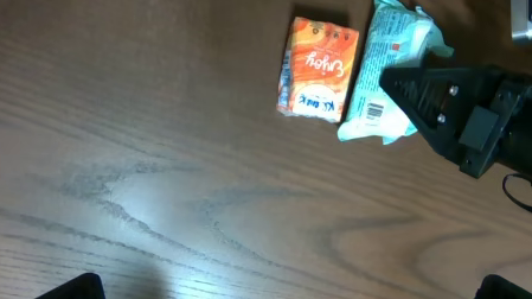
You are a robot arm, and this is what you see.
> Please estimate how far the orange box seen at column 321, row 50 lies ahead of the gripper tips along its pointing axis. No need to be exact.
23 centimeters
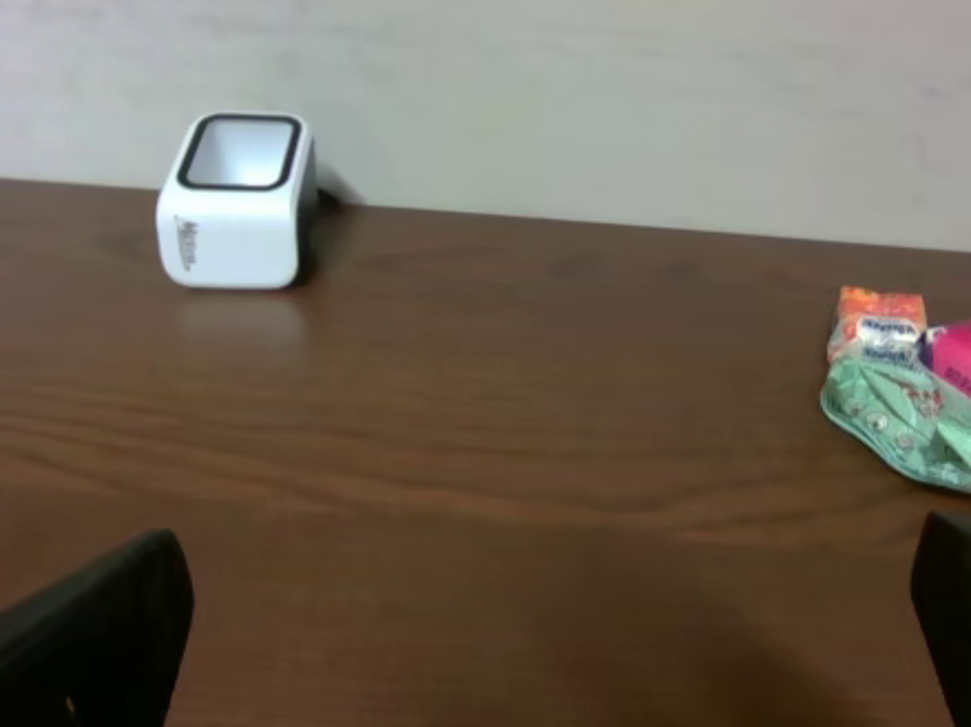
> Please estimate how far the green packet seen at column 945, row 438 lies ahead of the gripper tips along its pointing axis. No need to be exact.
21 centimeters
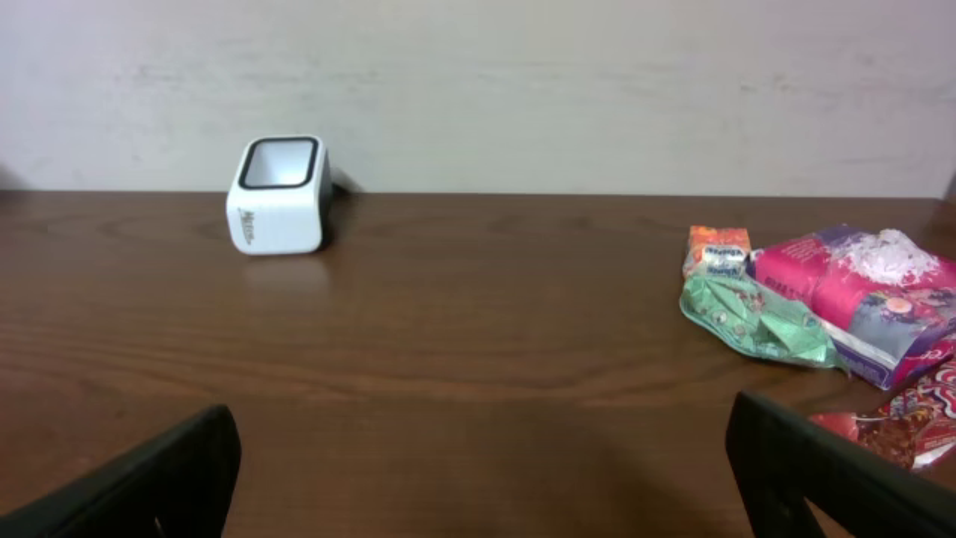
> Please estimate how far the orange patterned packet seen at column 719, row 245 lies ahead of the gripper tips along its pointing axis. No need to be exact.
33 centimeters
